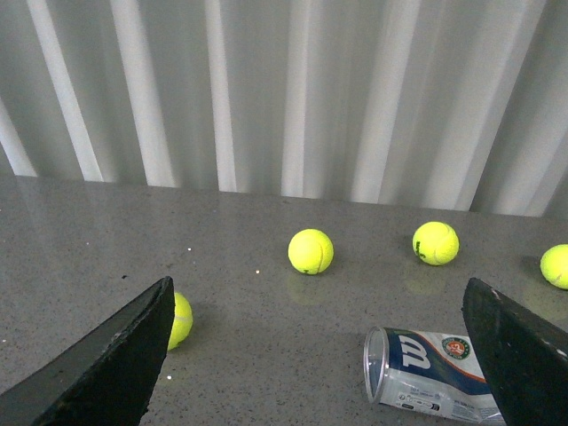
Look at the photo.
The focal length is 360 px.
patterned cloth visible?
no

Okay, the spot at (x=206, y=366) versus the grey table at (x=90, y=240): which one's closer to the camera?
the spot at (x=206, y=366)

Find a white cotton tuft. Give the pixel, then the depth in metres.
white cotton tuft not found

